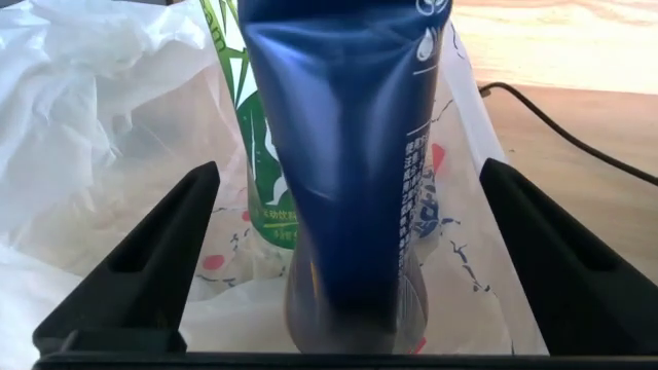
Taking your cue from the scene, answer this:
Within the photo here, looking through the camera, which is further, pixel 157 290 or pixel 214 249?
pixel 214 249

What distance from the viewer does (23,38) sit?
0.138 m

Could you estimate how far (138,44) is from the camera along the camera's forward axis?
7.05 inches

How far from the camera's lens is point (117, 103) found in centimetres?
17.3

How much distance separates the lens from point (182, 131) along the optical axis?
224 millimetres

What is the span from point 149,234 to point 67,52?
0.117 metres

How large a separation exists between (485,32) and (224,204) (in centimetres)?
37.4

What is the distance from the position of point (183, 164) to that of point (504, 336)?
0.210 meters

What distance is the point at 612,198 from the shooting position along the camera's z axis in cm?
21.8

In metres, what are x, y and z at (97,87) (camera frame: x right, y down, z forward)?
(-0.111, -0.046, 0.161)

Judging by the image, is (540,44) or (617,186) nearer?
(617,186)

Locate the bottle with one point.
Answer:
[269,185]

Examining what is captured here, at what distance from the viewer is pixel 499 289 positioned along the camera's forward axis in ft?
0.537

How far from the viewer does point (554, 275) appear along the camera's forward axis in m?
0.083

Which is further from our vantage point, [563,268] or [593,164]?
[593,164]

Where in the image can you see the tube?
(340, 93)

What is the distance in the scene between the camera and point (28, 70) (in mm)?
136

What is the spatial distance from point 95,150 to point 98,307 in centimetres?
13.4

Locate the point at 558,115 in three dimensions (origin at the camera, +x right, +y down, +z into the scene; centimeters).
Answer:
(21.7, -6.5, 31.6)
